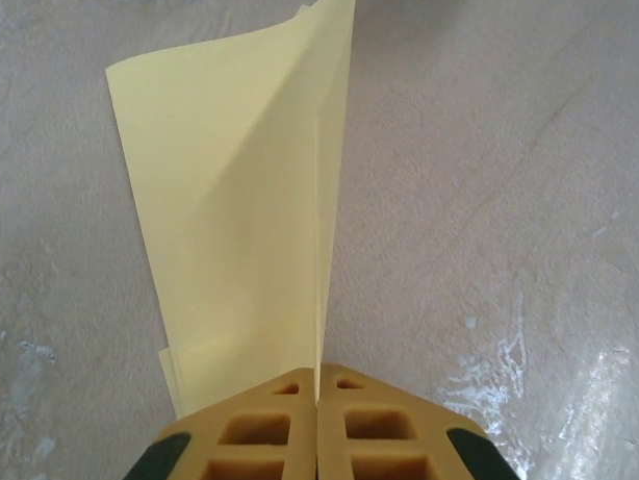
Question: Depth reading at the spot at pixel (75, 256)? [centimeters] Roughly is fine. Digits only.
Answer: 12

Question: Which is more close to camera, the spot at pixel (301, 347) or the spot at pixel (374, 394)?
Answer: spot at pixel (374, 394)

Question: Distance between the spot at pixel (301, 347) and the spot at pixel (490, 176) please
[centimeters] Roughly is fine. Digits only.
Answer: 8

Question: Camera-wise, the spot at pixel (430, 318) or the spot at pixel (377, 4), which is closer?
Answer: spot at pixel (430, 318)

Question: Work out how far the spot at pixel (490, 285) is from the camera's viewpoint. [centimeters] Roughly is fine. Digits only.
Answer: 12

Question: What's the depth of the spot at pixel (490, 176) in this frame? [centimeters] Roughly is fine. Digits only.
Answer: 13

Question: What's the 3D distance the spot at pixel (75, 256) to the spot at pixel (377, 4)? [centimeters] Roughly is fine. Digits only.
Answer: 14

